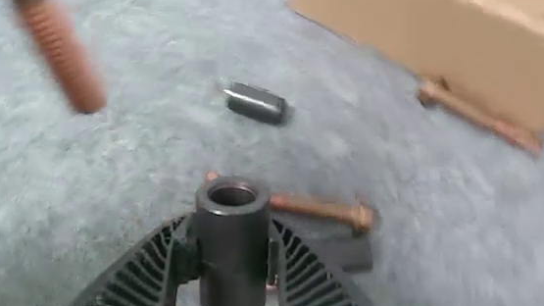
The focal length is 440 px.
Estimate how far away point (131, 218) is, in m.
0.25
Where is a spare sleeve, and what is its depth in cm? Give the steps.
Position in the image: (256, 101)
Opposite edges: (224, 92), (287, 113)
Apparent span = sqrt((287 - 224)^2 + (113 - 92)^2) = 66 px
Actual span: about 4.1 cm
Depth = focal length * actual span / apparent span = 440 * 4.1 / 66 = 27.3 cm
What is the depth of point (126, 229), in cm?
24.7
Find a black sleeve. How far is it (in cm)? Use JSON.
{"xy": [231, 246], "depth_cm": 11.4}
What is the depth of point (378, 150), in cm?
26.4
